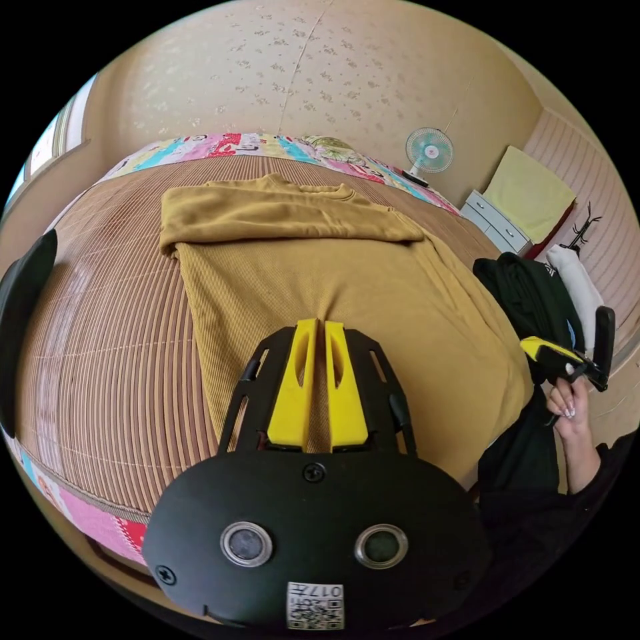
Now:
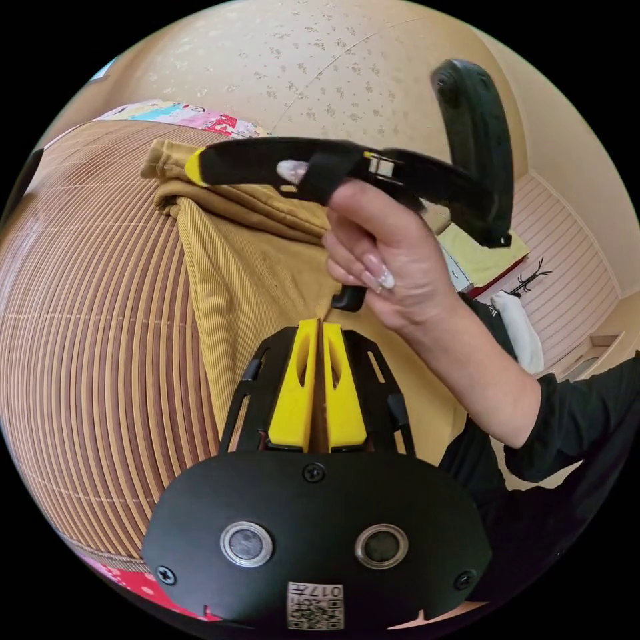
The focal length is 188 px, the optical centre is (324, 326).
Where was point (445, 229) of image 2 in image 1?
[489, 183]
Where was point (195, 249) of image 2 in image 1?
[189, 283]
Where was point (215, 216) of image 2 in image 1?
[210, 245]
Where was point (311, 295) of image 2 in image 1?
[309, 294]
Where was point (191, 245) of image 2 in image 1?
[187, 281]
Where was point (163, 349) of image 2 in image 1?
[177, 361]
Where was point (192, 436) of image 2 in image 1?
[194, 421]
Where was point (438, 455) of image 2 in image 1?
[471, 454]
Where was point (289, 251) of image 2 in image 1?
[286, 254]
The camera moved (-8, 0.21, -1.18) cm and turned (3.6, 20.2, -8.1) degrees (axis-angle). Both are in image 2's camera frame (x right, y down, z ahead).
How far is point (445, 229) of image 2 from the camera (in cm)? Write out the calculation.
In image 1: (489, 183)
Lens distortion: too large to triangulate
Estimated depth ≈ 229.5 cm
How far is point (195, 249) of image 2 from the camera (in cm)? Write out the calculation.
In image 1: (189, 283)
Lens distortion: too large to triangulate
Estimated depth ≈ 12.3 cm
